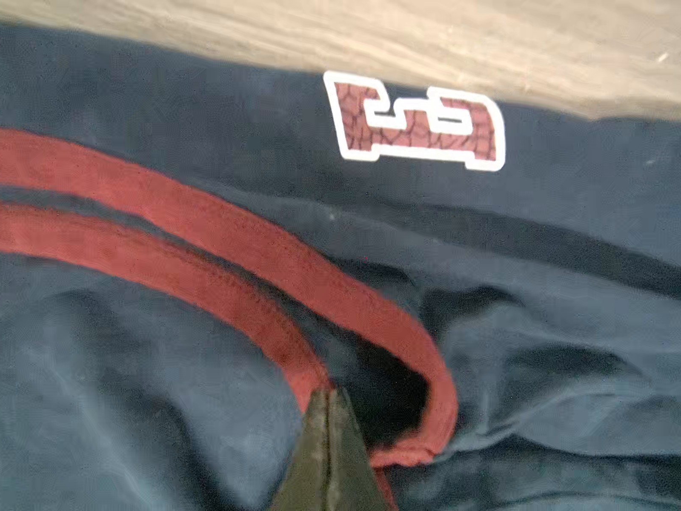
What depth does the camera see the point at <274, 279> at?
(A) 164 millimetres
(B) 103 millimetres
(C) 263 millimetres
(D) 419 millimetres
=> (B)
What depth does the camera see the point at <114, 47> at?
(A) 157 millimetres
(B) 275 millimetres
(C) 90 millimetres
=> (C)
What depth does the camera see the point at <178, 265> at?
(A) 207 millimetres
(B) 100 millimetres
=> (B)
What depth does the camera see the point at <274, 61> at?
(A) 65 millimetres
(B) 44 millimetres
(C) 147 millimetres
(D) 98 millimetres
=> (D)
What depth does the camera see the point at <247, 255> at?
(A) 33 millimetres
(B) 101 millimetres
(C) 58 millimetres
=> (B)
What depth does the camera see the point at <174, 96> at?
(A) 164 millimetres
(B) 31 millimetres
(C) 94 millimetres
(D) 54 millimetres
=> (C)
